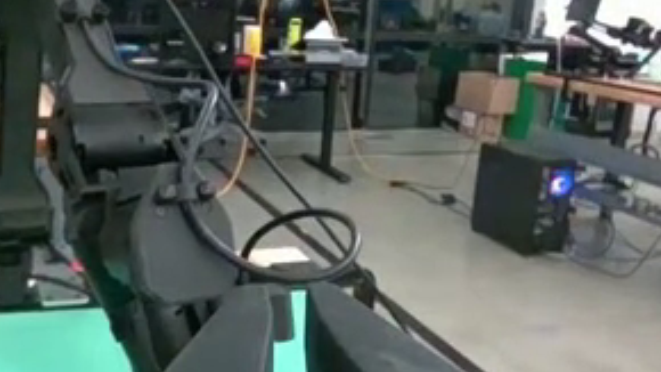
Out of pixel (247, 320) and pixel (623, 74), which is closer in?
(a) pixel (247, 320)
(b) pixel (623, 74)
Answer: (a) pixel (247, 320)
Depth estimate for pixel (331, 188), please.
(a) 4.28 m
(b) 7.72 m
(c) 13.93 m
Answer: (a) 4.28 m
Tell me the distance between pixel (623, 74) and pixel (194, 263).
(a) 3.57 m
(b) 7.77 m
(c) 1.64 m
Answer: (a) 3.57 m
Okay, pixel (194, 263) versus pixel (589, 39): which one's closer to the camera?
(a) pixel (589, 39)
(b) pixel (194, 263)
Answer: (b) pixel (194, 263)
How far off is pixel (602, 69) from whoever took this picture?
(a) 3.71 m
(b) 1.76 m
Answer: (a) 3.71 m
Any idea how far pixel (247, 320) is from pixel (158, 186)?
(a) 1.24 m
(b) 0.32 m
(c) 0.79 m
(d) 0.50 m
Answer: (b) 0.32 m
